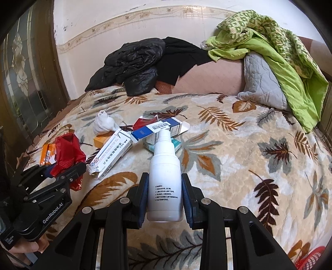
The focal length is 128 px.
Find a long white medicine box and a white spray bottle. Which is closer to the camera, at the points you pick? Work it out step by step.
Long white medicine box: pixel (112, 154), depth ≈ 24.4 cm
White spray bottle: pixel (165, 179), depth ≈ 10.2 cm
Comparison: 10.2 < 24.4
Closer: white spray bottle
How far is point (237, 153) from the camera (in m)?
0.253
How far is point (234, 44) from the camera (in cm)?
45.8
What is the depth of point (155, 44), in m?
0.517
